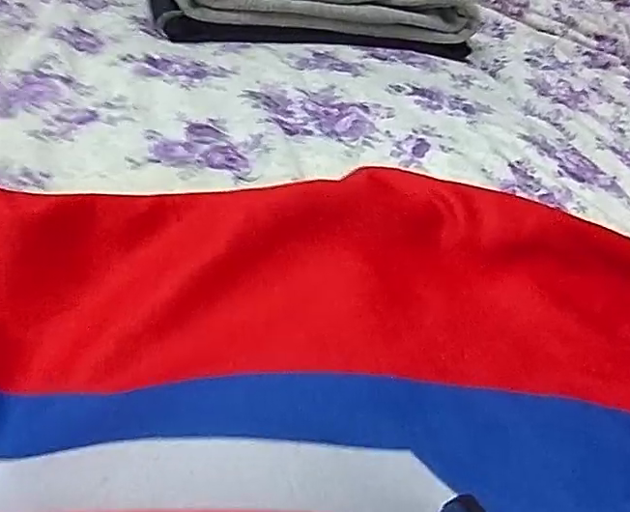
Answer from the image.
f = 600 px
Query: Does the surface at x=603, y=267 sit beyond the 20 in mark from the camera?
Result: No
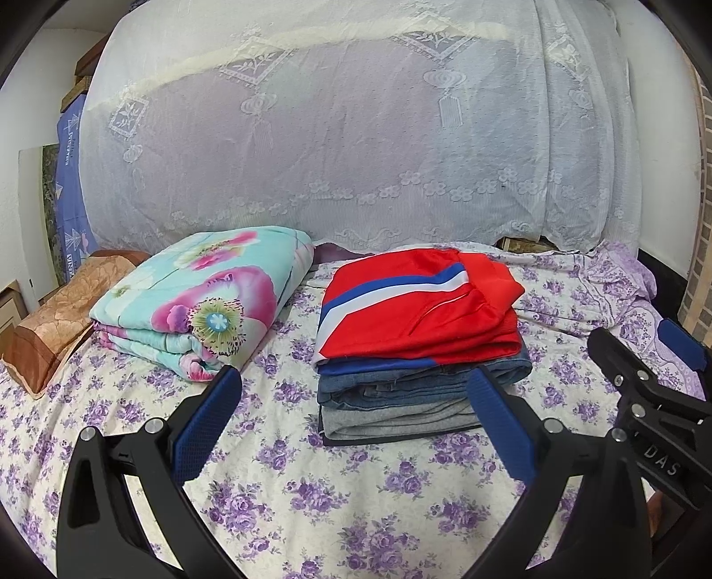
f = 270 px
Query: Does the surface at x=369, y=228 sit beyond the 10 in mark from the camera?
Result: Yes
